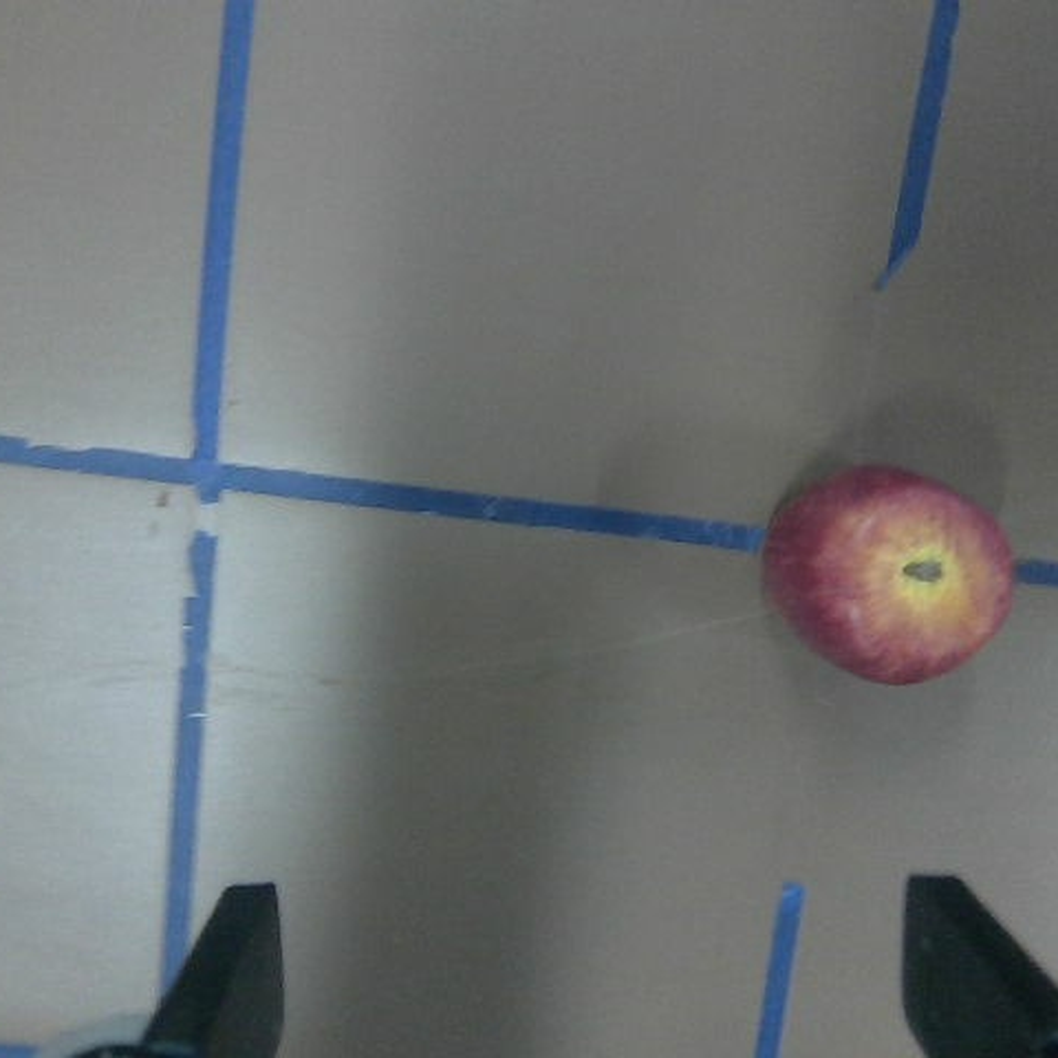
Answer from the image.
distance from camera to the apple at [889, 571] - 33.0 centimeters
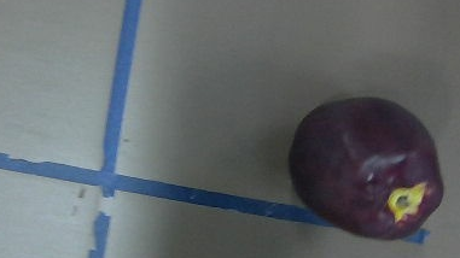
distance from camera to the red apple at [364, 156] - 28.4 centimeters
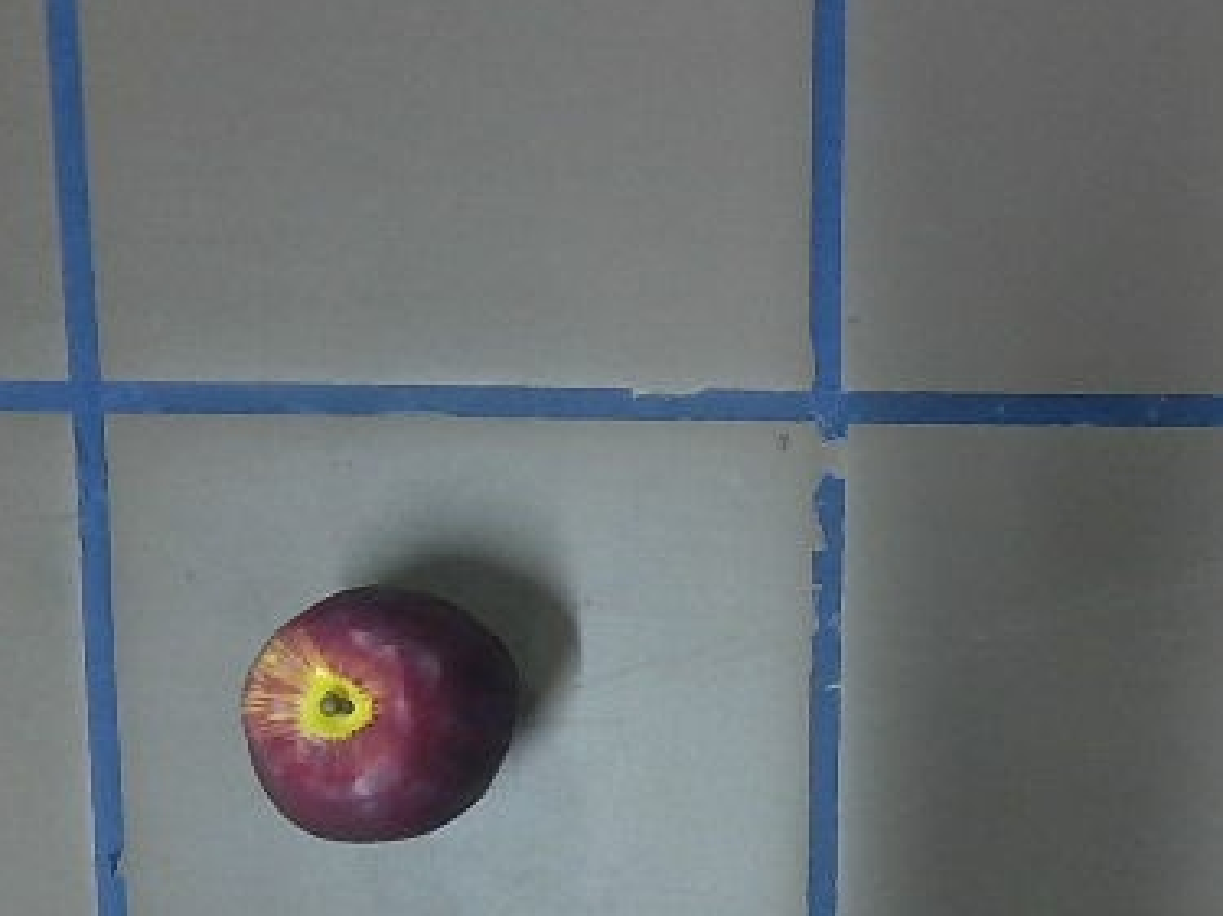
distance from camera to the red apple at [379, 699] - 42.5 centimeters
